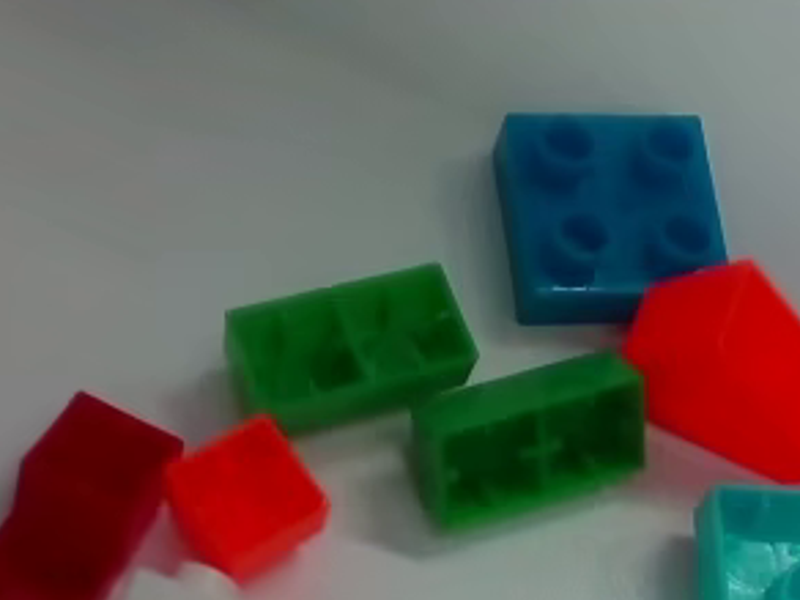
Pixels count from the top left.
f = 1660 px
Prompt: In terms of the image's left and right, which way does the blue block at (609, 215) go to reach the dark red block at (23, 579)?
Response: left

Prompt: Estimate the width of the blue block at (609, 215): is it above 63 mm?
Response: No.

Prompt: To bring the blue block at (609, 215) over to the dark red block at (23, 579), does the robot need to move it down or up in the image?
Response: down

